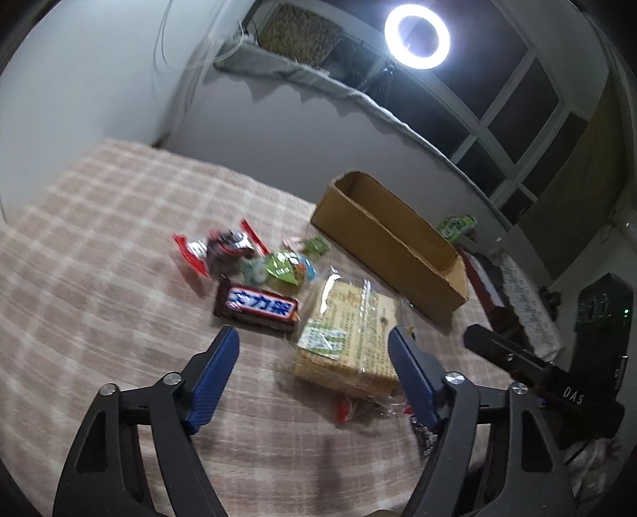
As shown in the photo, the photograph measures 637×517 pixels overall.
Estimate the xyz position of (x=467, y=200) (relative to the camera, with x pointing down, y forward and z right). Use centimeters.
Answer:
(-27.7, 88.3, 66.2)

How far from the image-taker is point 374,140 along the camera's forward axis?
0.696 metres

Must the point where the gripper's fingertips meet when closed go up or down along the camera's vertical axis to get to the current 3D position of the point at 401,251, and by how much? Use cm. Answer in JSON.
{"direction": "up", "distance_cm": 5.1}

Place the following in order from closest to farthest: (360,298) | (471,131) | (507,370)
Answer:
(507,370) < (360,298) < (471,131)

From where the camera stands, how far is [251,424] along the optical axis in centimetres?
13.7

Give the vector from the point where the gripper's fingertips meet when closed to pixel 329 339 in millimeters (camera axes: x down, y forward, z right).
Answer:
(18, 36, 11)

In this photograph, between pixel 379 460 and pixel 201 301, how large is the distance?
0.664 feet

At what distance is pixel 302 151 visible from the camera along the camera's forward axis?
0.706 m

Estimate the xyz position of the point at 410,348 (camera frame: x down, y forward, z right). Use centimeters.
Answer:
(3.5, 9.2, 4.0)

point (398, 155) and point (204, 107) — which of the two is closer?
point (204, 107)

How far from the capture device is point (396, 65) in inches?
40.58

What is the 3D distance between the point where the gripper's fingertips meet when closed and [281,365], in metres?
0.072

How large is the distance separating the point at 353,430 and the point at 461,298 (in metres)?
0.230

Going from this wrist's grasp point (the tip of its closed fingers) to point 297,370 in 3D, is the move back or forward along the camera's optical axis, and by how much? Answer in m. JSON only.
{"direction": "forward", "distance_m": 0.032}

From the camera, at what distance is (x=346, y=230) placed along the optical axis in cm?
32.1

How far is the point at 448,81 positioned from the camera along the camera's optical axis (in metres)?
1.083

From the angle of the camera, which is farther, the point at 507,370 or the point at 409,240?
the point at 409,240

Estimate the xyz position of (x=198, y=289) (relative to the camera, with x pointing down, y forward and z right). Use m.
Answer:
(0.021, 0.188, -0.096)

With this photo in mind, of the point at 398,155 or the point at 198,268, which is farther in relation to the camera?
the point at 398,155

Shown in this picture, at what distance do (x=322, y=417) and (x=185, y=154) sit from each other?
2.620 feet

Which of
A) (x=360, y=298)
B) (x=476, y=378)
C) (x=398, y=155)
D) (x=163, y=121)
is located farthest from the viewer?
(x=398, y=155)

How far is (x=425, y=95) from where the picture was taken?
1.165 m

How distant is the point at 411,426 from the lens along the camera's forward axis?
0.190 metres

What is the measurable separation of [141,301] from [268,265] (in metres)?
0.121

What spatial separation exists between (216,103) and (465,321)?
0.824 metres

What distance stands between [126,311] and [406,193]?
2.985 feet

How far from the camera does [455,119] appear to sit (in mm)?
1276
